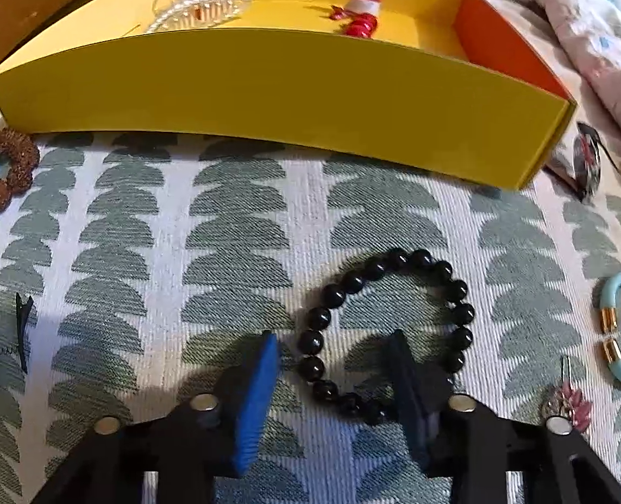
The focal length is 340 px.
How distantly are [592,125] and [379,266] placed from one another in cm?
28.3

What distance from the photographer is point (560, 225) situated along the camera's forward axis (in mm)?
141

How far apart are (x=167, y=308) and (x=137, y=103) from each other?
0.322 feet

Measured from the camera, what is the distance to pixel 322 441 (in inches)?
4.03

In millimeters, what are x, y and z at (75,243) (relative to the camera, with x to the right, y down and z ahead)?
(-120, -5, 141)

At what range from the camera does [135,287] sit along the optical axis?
5.11 inches

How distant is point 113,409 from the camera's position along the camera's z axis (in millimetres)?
104

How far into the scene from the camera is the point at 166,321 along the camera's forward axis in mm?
123

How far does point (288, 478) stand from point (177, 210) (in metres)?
0.12

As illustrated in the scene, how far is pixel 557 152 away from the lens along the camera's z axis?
0.17 meters

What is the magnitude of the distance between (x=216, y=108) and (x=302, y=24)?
154 millimetres

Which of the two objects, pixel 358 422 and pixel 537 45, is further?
pixel 537 45

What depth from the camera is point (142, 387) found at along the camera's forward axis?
110 mm

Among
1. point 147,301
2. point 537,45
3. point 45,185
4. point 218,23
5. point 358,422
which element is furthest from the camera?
point 537,45

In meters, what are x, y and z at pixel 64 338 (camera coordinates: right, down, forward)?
(-0.111, 0.038, 0.117)

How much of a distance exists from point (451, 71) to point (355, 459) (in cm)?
13.9

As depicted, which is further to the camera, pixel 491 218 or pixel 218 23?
pixel 218 23

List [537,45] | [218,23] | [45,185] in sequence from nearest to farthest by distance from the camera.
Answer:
1. [45,185]
2. [218,23]
3. [537,45]

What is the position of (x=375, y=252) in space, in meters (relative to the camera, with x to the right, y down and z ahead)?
(0.025, 0.000, 0.131)

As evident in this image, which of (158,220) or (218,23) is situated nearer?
(158,220)

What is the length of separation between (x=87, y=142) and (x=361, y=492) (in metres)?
0.23

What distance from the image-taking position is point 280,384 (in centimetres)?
11.2

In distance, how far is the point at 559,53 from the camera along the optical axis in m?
0.28
